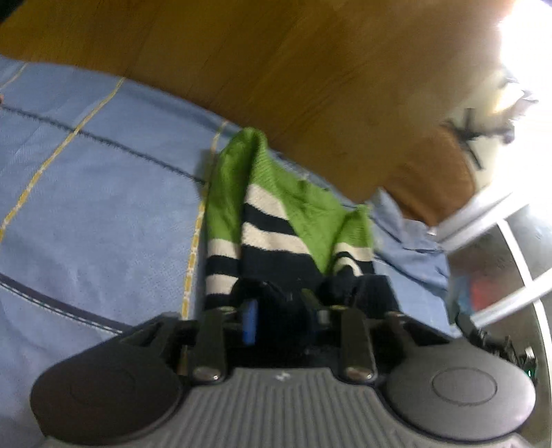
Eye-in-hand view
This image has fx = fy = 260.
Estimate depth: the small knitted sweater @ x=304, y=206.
roughly 31.6 centimeters
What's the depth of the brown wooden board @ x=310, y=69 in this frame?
roughly 28.3 centimeters
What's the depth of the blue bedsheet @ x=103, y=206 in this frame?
roughly 16.5 centimeters
